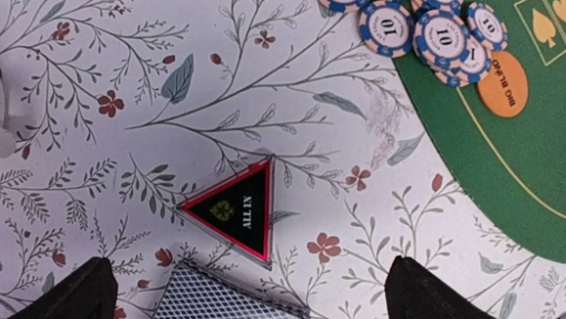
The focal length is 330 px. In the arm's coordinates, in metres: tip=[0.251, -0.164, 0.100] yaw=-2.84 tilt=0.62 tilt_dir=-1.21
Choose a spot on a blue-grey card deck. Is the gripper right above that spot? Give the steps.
Blue-grey card deck: pixel (229, 317)
Where the gripper would land: (258, 229)
Gap right in the image ≈ -0.016 m
Gap up in the image ≈ -0.049 m
Image right, in the arm's axes = (cos(yaw), sin(yaw)) = (cos(-2.84), sin(-2.84)) = (-0.955, -0.297)
Image up, in the arm's axes = (-sin(yaw), cos(yaw)) = (0.297, -0.955)
Move = gap right * image right + gap up * image up = -0.016 * (-0.955, -0.297) + (-0.049) * (0.297, -0.955) = (0.001, 0.052) m
New position = tip + move = (0.251, -0.164) + (0.001, 0.052) = (0.252, -0.112) m
Distance to move = sqrt(0.001^2 + 0.052^2) = 0.052 m
Lined up (within 0.02 m)? 0.052 >= 0.02, so no
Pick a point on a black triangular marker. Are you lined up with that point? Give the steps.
Black triangular marker: pixel (234, 207)
Where the gripper would land: (258, 229)
Gap right in the image ≈ -0.015 m
Gap up in the image ≈ 0.013 m
Image right, in the arm's axes = (cos(yaw), sin(yaw)) = (cos(-2.84), sin(-2.84)) = (-0.955, -0.297)
Image up, in the arm's axes = (-sin(yaw), cos(yaw)) = (0.297, -0.955)
Move = gap right * image right + gap up * image up = -0.015 * (-0.955, -0.297) + 0.013 * (0.297, -0.955) = (0.018, -0.008) m
New position = tip + move = (0.251, -0.164) + (0.018, -0.008) = (0.269, -0.172) m
Distance to move = sqrt(0.018^2 + (-0.008)^2) = 0.01970 m
Lined up (within 0.02 m)? 0.01970 < 0.02, so yes
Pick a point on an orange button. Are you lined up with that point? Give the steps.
Orange button: pixel (502, 84)
Where the gripper would land: (258, 229)
Gap right in the image ≈ 0.171 m
Gap up in the image ≈ 0.086 m
Image right, in the arm's axes = (cos(yaw), sin(yaw)) = (cos(-2.84), sin(-2.84)) = (-0.955, -0.297)
Image up, in the arm's axes = (-sin(yaw), cos(yaw)) = (0.297, -0.955)
Move = gap right * image right + gap up * image up = 0.171 * (-0.955, -0.297) + 0.086 * (0.297, -0.955) = (-0.138, -0.133) m
New position = tip + move = (0.251, -0.164) + (-0.138, -0.133) = (0.113, -0.297) m
Distance to move = sqrt((-0.138)^2 + (-0.133)^2) = 0.192 m
Lined up (within 0.02 m)? 0.192 >= 0.02, so no
